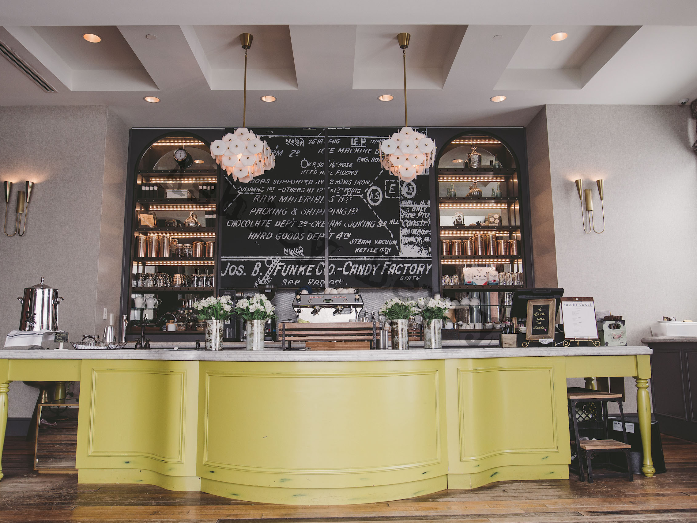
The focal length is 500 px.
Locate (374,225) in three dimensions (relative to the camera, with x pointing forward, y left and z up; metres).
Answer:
(5.75, -0.30, 0.41)

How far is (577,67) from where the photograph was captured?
16.4 ft

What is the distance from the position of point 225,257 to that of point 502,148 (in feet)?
11.7

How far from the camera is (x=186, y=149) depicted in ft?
19.7

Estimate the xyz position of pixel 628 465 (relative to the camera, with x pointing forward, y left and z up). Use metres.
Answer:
(3.27, -1.82, -1.32)

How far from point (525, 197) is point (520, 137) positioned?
0.75 m

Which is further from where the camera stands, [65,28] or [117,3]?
[65,28]

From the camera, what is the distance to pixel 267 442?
2.91 m

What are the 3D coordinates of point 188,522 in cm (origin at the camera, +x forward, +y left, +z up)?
(260, 84, -138)

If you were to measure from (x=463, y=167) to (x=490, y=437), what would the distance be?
3.58 meters

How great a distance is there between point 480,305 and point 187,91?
12.7 ft

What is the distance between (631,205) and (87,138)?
5771 mm

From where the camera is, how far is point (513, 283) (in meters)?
5.71

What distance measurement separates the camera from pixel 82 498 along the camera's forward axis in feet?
9.72

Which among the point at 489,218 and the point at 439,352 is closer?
the point at 439,352

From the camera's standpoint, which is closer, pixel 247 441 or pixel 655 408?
pixel 247 441

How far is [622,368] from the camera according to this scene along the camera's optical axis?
344cm

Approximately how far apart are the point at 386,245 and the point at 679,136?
333cm

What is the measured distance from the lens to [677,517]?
2677mm

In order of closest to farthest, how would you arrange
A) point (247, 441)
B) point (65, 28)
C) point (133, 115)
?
1. point (247, 441)
2. point (65, 28)
3. point (133, 115)

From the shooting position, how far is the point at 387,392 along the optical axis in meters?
2.98

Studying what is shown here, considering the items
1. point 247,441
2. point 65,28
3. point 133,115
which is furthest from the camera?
point 133,115

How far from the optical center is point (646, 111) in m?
5.43
